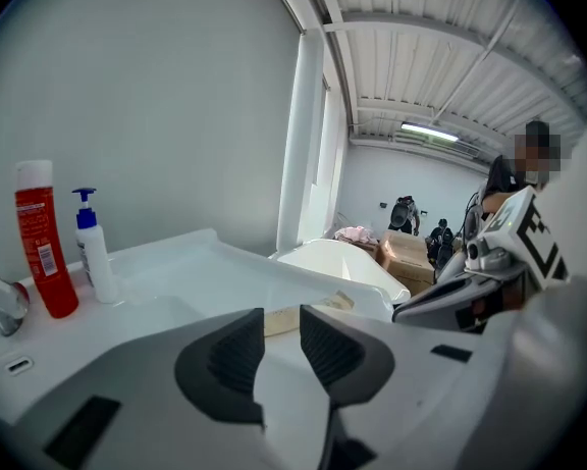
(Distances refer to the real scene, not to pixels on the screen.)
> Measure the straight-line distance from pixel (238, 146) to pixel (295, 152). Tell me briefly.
The straight-line distance between pixel (238, 146) and pixel (295, 152) is 551 mm.
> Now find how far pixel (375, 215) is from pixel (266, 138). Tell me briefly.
The distance from pixel (266, 138) to pixel (375, 215) is 3766 mm.
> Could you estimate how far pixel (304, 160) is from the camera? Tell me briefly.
Pixel (304, 160) is at a depth of 1077 mm.
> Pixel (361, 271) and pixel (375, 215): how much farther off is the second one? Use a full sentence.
Pixel (375, 215) is more remote from the camera than pixel (361, 271) by 2501 mm.
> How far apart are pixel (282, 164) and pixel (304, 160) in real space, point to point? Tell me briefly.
The distance separating pixel (282, 164) and pixel (304, 160) is roughly 163 mm.
